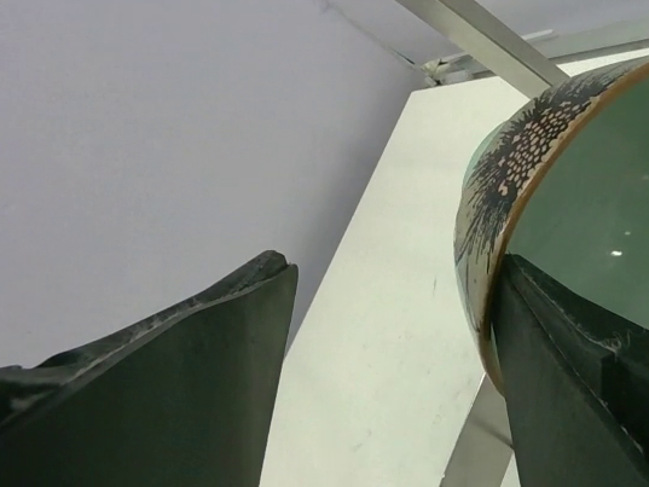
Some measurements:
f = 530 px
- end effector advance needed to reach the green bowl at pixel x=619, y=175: 42 mm
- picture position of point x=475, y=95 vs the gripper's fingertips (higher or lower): higher
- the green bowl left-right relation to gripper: right
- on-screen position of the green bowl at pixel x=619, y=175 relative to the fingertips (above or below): above
